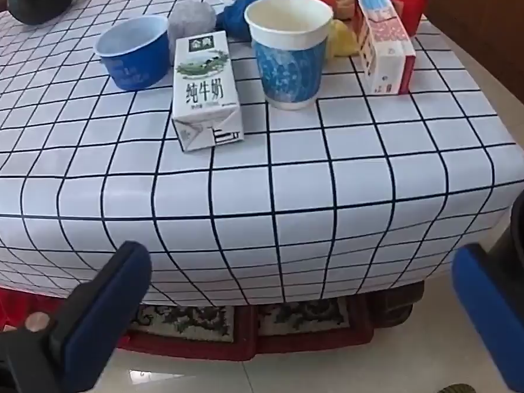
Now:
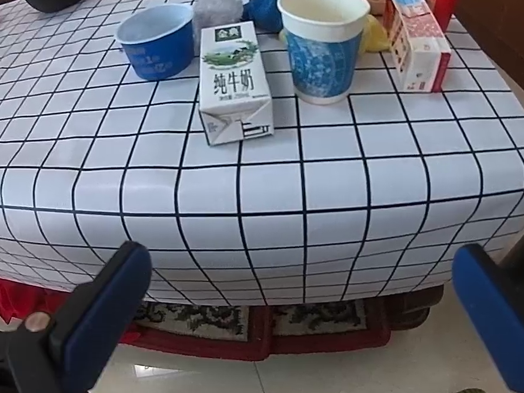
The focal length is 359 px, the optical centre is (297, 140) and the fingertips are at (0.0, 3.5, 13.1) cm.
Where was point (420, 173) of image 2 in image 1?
[385, 173]
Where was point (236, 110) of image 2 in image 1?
[207, 118]
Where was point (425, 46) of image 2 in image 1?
[389, 50]
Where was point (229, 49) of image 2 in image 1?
[201, 59]
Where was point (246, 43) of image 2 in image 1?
[218, 52]
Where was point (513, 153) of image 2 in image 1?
[480, 151]
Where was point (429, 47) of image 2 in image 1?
[394, 51]
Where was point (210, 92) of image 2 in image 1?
[182, 101]
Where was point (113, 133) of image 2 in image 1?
[94, 143]
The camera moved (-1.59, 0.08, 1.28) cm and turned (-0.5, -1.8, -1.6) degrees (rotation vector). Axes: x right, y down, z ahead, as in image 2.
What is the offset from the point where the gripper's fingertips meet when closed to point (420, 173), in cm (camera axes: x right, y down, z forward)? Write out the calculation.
Same point in image 1: (385, 173)
Lens distortion: too large to triangulate
Estimated depth ≈ 25.2 cm
Right of the camera ≈ 9.0 cm
Down from the camera ≈ 2.4 cm
Offset = (right, down, depth) − fingertips = (9.0, 2.4, 25.2) − (0.0, 3.5, 13.1) = (9.0, -1.1, 12.1) cm
Would closing now pinch that exact spot? no
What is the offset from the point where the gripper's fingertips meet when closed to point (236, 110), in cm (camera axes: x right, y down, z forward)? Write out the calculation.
Same point in image 1: (207, 118)
Lens distortion: too large to triangulate
Estimated depth ≈ 25.7 cm
Right of the camera = (x − centre x) × depth ÷ focal length = (236 − 297) × 25.7 ÷ 359 = -4.4 cm
Down from the camera = (y − centre y) × depth ÷ focal length = (110 − 140) × 25.7 ÷ 359 = -2.1 cm
Offset = (right, down, depth) − fingertips = (-4.4, -2.1, 25.7) − (0.0, 3.5, 13.1) = (-4.4, -5.6, 12.6) cm
Would closing now pinch that exact spot? no
